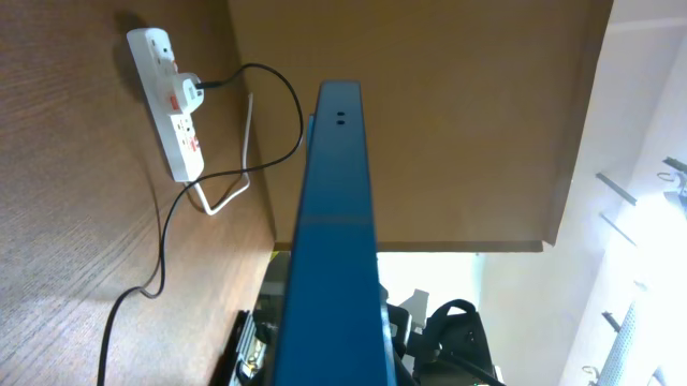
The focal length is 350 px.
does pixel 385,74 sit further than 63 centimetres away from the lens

Yep.

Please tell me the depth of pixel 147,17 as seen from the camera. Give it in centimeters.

46.7 centimetres.

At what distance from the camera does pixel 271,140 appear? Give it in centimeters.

90.5 centimetres.

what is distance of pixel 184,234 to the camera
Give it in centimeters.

52.6 centimetres.

